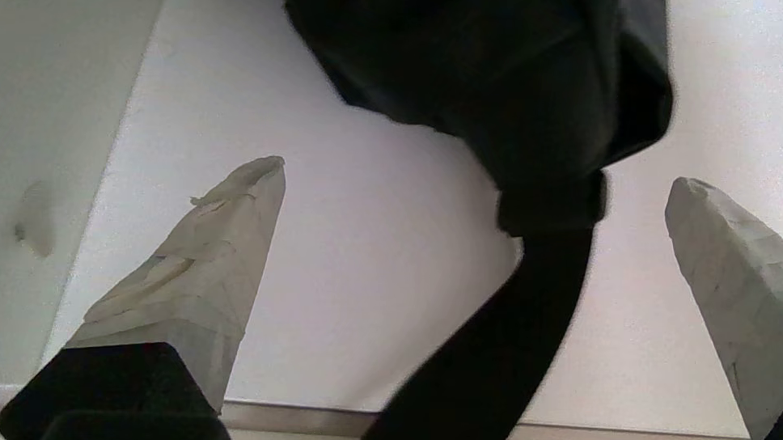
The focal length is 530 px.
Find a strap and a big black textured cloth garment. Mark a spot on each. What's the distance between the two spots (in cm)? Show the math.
Strap: pixel (442, 427), depth ~ 20.0 cm
Big black textured cloth garment: pixel (402, 8), depth ~ 17.7 cm
Gap in the image plane ~ 15.2 cm
Depth gap = 20.0 - 17.7 = 2.3 cm
Straight-line distance = sqrt(gap in the image plane**2 + depth gap**2) = sqrt(15.2**2 + 2.3**2) = 15.4 cm
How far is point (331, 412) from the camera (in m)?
0.20
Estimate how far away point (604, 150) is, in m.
0.21
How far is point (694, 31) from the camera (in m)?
0.34
